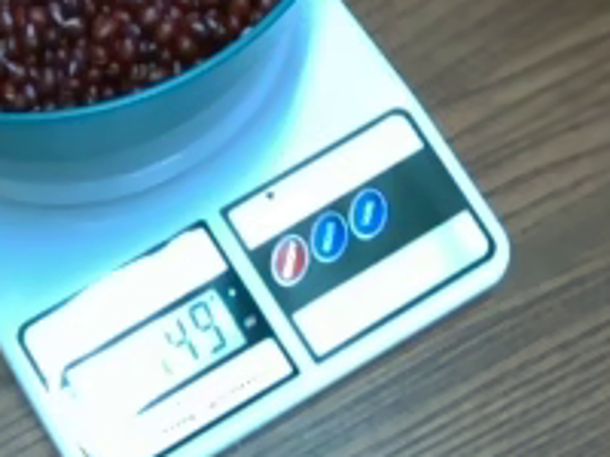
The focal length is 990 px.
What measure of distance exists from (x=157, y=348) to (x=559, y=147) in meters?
0.154

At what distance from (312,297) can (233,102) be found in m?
0.064

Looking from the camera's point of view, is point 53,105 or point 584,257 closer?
point 53,105

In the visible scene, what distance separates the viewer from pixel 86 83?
11.15 inches

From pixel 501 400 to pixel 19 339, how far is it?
5.97 inches

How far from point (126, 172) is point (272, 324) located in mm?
64

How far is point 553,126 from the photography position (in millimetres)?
360

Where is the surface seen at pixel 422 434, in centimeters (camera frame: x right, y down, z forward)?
(3.6, 6.4, 31.6)

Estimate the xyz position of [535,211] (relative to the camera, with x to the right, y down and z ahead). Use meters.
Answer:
(0.073, -0.005, 0.348)

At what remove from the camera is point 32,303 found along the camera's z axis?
29.5 cm

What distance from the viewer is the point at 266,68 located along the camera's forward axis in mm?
317

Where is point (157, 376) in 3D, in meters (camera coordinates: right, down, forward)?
(-0.045, 0.045, 0.295)

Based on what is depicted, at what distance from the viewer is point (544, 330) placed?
333 millimetres

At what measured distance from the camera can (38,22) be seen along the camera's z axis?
11.31 inches

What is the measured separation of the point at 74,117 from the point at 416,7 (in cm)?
17.4

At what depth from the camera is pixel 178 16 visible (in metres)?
0.291

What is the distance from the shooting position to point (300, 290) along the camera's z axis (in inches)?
12.22

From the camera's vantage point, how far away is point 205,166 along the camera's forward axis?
315 mm

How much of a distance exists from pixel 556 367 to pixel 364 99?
10.4cm
